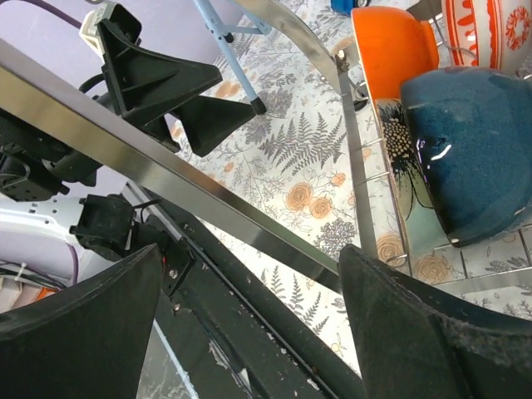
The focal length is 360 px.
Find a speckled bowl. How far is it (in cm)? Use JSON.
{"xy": [490, 147], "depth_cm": 19.0}
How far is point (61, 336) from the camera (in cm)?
7.1
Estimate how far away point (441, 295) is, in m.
0.088
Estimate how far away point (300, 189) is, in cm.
46.4
